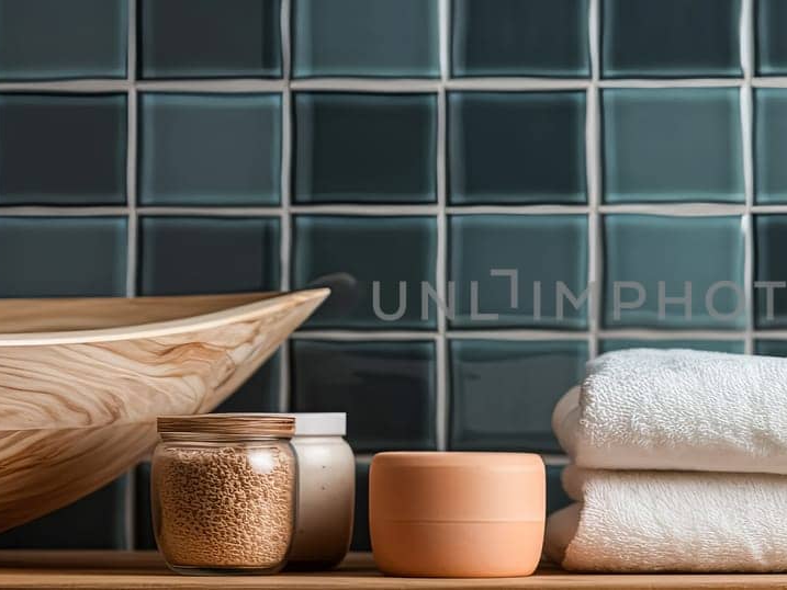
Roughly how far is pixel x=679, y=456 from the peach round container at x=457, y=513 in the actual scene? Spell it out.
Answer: fourteen centimetres
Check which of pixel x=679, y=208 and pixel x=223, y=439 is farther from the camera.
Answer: pixel x=679, y=208
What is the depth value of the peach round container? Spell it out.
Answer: one hundred twenty-nine centimetres
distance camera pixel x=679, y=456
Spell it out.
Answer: one hundred thirty-three centimetres
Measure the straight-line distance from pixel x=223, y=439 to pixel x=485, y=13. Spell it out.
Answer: forty-six centimetres
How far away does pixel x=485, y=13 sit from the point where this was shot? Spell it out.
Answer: one hundred sixty-four centimetres
